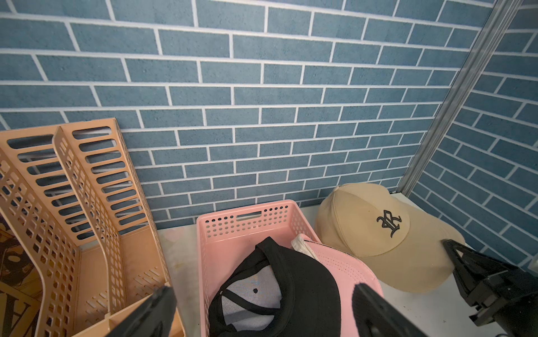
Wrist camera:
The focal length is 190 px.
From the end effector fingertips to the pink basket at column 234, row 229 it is 40.8 cm.
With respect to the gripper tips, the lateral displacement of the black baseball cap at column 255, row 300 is 1.5 cm to the left.
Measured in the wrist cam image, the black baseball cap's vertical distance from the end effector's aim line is 26.4 cm down.
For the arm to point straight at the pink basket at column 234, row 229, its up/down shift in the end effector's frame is 24.0 cm down.
